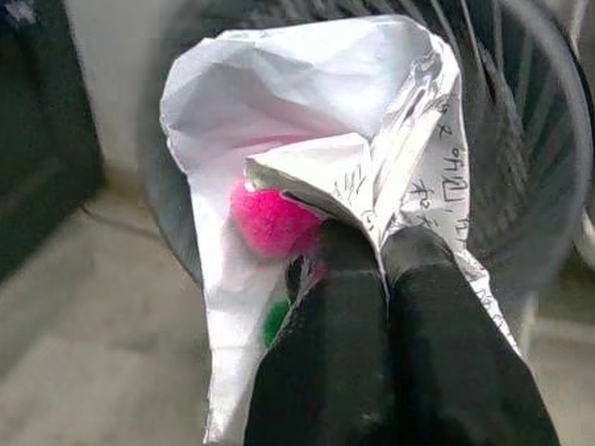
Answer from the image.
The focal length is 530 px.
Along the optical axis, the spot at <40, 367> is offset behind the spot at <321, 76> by 85.5 cm.
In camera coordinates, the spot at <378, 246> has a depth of 8.1 cm.
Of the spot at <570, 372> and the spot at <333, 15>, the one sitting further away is the spot at <570, 372>.
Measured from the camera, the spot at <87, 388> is 93.3 cm away.
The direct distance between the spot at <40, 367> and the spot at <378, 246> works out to 103.1 cm.
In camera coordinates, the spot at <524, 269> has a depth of 29.2 cm.
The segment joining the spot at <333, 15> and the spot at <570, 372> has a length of 91.2 cm.
